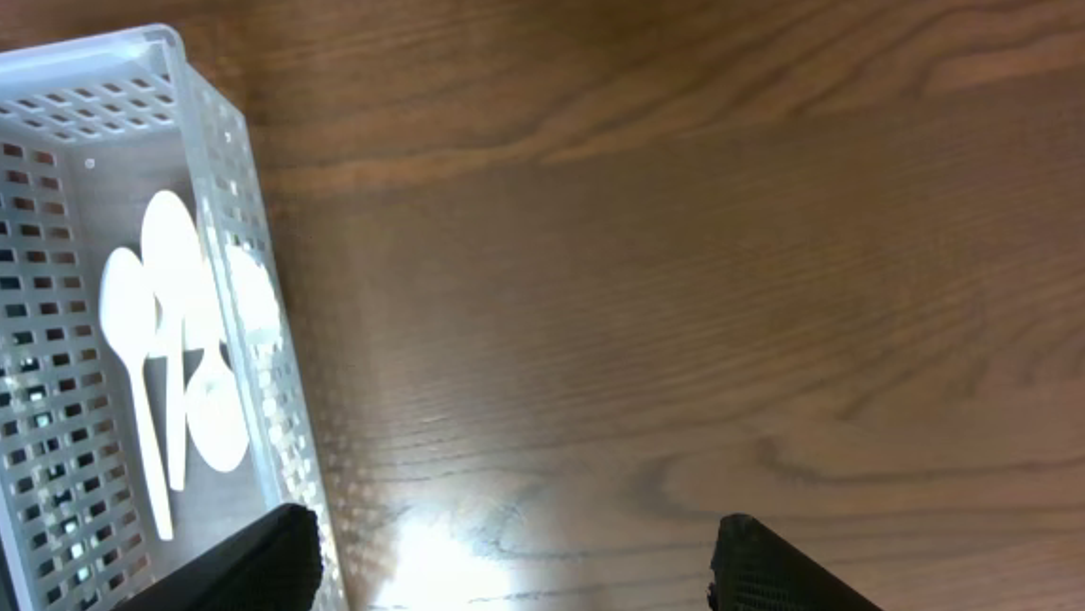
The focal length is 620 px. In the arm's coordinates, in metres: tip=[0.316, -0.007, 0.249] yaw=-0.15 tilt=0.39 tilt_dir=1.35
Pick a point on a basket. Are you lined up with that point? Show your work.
Basket: pixel (27, 224)
Going straight down, the gripper lands at: (500, 376)
Error right in the picture ≈ -0.240 m
Error up in the picture ≈ 0.081 m
Picture right, in the arm's axes = (cos(yaw), sin(yaw)) = (cos(-0.15), sin(-0.15)) = (0.989, -0.149)
Picture up, in the arm's axes = (-sin(yaw), cos(yaw)) = (0.149, 0.989)
Move = error right × picture right + error up × picture up = -0.240 × (0.989, -0.149) + 0.081 × (0.149, 0.989) = (-0.225, 0.116) m
Goal = tip + move = (0.316, -0.007) + (-0.225, 0.116) = (0.091, 0.109) m
Distance to move = √((-0.225)² + 0.116²) = 0.253 m
Lined up (within 0.02 m)? 0.253 ≥ 0.02, so no
